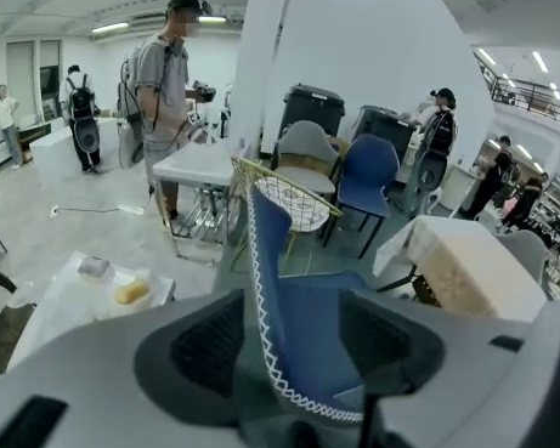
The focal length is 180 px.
Point [191, 222] is at a depth of one hundred sixty-two centimetres.
From where the picture was taken, point [388, 170] is about one hundred twenty-three centimetres away.
From the viewpoint of this photo, point [390, 97] is one hundred eighty-two centimetres away.
Measured from the camera, the farther of point [417, 109] and point [202, 236] is point [417, 109].
